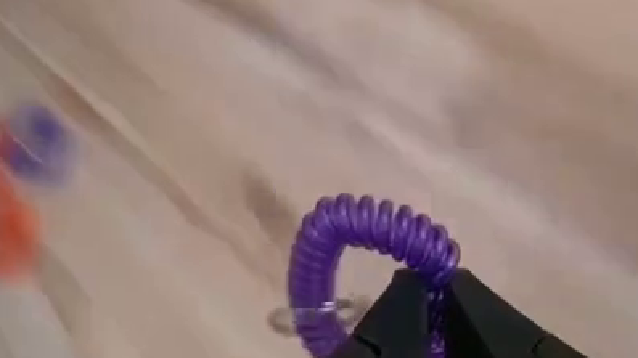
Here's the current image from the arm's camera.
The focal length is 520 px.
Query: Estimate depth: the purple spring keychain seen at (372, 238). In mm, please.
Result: About 110mm from the camera.
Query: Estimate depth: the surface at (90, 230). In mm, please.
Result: About 339mm from the camera.
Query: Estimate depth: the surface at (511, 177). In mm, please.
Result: About 189mm from the camera.
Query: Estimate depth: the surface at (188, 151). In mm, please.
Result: About 295mm from the camera.
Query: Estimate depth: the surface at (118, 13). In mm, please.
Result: About 345mm from the camera.
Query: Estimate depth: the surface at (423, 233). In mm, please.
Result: About 105mm from the camera.
